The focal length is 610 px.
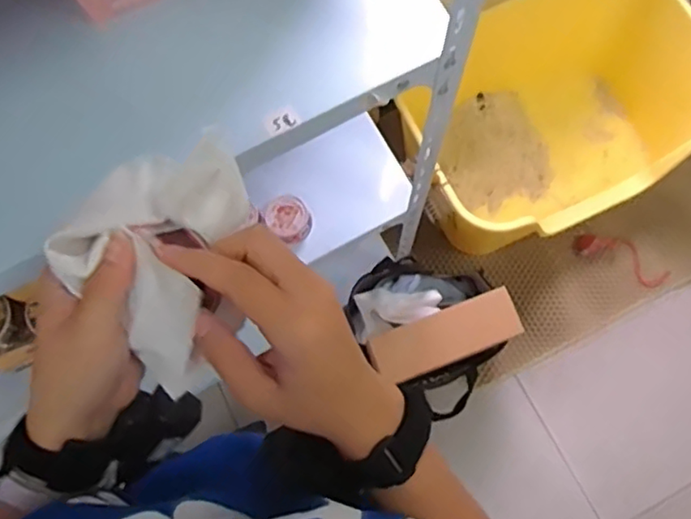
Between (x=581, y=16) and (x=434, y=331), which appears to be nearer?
(x=434, y=331)

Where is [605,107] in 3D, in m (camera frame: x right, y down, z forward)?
(0.626, -0.365, 1.449)

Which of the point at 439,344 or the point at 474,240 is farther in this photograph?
the point at 474,240

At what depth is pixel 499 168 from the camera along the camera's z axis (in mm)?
1427

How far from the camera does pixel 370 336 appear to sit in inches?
42.12

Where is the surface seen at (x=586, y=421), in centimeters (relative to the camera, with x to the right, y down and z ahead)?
(53.3, 35.6, 133.1)

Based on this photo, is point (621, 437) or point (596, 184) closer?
point (621, 437)

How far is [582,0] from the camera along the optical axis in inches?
54.23

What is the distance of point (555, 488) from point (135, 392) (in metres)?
1.174

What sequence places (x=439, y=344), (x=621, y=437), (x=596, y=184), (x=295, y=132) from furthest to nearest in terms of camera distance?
(x=596, y=184)
(x=621, y=437)
(x=439, y=344)
(x=295, y=132)

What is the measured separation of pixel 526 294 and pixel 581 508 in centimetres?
46.5

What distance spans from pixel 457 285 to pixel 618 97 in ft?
2.058

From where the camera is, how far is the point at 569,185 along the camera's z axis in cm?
149.9

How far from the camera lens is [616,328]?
136.6 cm

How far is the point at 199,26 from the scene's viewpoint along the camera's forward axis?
58.6 centimetres

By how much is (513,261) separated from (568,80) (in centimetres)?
48.3

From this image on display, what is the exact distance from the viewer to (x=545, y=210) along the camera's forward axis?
1.429m

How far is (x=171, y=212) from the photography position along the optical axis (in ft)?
1.081

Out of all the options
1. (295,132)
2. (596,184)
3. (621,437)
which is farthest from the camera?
(596,184)

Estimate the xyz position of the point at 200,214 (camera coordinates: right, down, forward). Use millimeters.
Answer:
(-79, -25, 339)

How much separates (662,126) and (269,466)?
1267 mm

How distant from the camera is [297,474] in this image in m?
0.374

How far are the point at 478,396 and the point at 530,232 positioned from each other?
0.390 m
